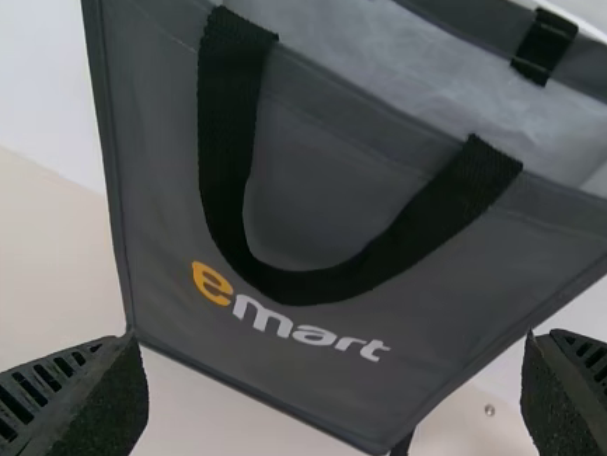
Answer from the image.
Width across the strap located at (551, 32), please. 2.4 cm
